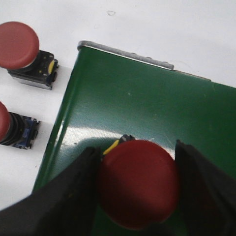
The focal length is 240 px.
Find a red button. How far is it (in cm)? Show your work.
Position in the image: (138, 183)
Opposite edges: (98, 173), (178, 195)
Span in the image = √((178 − 98)² + (195 − 173)²) = 83 px
Actual span ≈ 3.8 cm
Depth = focal length × actual span ÷ span in the image = 240 × 3.8 ÷ 83 = 11.0 cm
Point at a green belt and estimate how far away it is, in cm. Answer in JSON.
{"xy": [215, 128], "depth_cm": 19.2}
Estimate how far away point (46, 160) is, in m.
0.177
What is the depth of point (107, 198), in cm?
11.0
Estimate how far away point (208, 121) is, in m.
0.192
